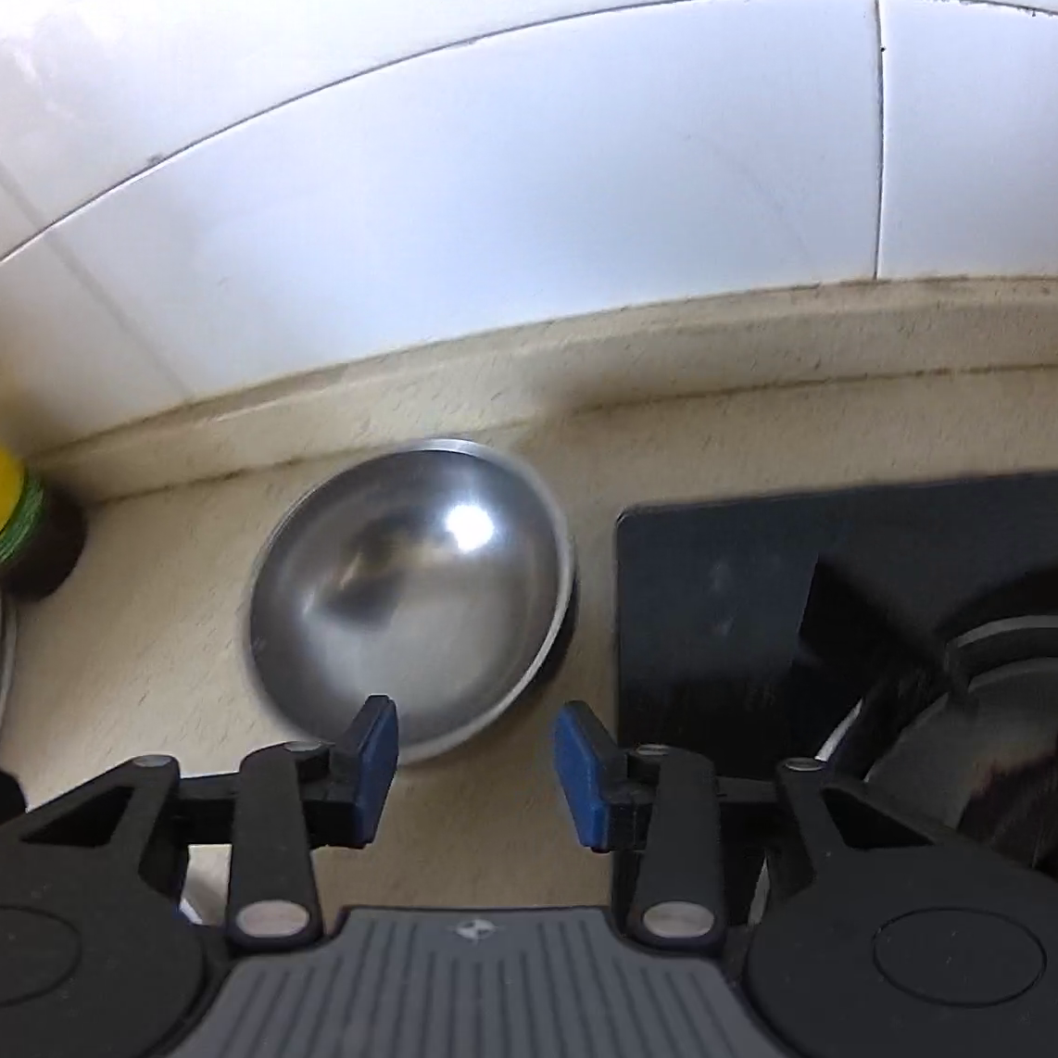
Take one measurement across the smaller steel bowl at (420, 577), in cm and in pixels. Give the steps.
Actual span ≈ 11.5 cm
Edge pixels: (264, 698), (556, 504)
Span in pixels = √((556 - 264)² + (698 - 504)²) = 351 px
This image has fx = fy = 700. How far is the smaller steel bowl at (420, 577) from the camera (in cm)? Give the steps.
Depth = focal length · actual span / span in pixels = 700 · 11.5 / 351 = 22.9 cm
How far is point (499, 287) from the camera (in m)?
0.27
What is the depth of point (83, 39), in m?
0.16
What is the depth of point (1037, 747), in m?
0.16
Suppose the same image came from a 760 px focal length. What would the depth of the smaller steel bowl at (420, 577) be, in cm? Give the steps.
Depth = focal length · actual span / span in pixels = 760 · 11.5 / 351 = 24.9 cm
